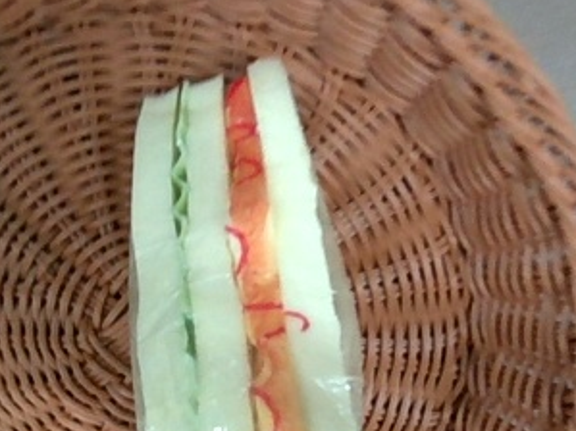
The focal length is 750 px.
1. What is the depth value of the surface at x=130, y=74? A rough figure will do.
It's 25 cm away.
2. Depth to the surface at x=378, y=0, please. A rough figure will do.
That's 21 cm.
3. Estimate depth: the surface at x=534, y=141. A rough figure will do.
Close to 20 cm.
4. For this image, determine the depth of the surface at x=64, y=156. A rough figure will do.
Its depth is about 26 cm.
5. What's the range from the camera to the surface at x=472, y=364? A rough figure will do.
About 26 cm from the camera.
